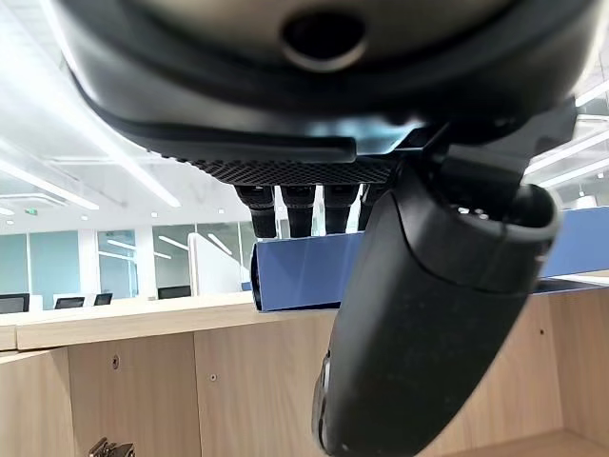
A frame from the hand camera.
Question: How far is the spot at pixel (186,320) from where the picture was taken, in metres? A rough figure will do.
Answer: It's roughly 0.19 metres from the lens.

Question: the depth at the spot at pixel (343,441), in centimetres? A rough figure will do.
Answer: 8 centimetres or so.

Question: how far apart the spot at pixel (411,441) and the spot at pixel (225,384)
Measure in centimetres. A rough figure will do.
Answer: Best guess: 41 centimetres.

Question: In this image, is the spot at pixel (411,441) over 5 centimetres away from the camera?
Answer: yep

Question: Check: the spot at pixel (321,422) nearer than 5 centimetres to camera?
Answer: nope

